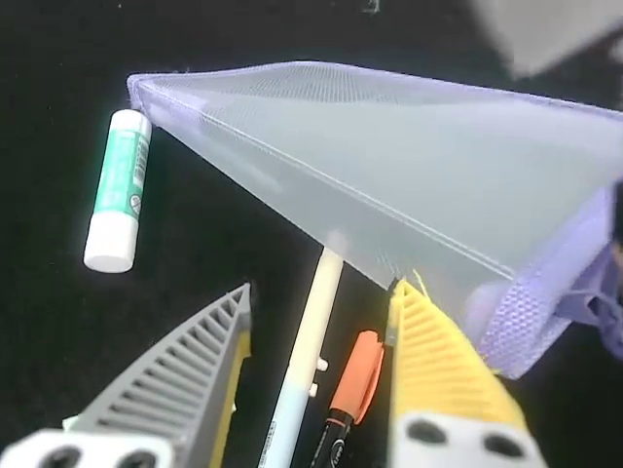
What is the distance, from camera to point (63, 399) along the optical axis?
18.5 cm

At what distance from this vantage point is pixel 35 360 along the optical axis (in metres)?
0.19

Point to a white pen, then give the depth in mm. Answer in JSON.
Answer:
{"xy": [307, 361], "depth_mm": 206}

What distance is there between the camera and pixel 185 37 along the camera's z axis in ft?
1.01

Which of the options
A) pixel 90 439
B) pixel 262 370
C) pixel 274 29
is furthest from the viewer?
pixel 274 29

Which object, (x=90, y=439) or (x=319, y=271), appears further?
(x=319, y=271)

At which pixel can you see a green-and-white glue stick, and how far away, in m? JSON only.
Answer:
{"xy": [116, 190], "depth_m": 0.212}

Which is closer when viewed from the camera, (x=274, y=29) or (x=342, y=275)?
(x=342, y=275)

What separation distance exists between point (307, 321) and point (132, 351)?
8.1 cm

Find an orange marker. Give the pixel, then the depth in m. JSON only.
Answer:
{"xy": [348, 385], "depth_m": 0.201}

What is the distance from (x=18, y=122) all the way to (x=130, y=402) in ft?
0.74

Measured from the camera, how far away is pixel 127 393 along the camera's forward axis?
0.286ft

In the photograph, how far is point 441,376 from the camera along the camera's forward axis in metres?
0.09

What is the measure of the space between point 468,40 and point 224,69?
0.694 feet

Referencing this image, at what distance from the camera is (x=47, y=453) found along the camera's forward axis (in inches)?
2.74

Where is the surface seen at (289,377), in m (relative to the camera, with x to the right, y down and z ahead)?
(-0.005, 0.068, 0.202)

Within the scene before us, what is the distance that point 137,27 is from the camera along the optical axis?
1.000ft

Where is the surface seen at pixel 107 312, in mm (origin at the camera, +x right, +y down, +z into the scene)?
(-90, 39, 206)

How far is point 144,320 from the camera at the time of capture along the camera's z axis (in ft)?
0.68
